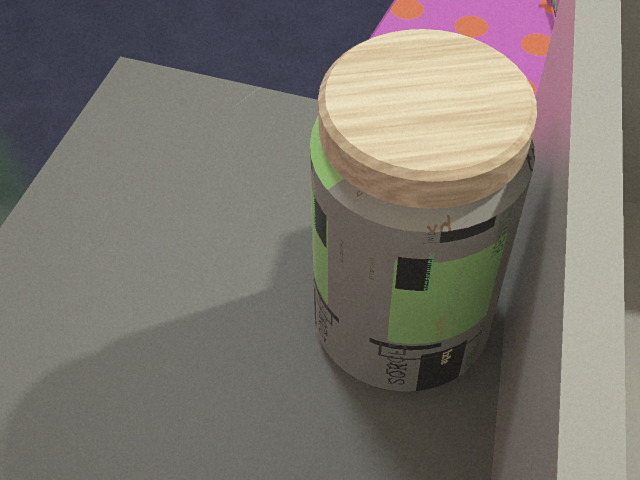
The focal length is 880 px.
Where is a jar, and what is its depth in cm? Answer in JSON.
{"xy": [416, 203], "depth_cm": 23.8}
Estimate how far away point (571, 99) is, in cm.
24.4
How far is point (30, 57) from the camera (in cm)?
169.2
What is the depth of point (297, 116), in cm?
41.1
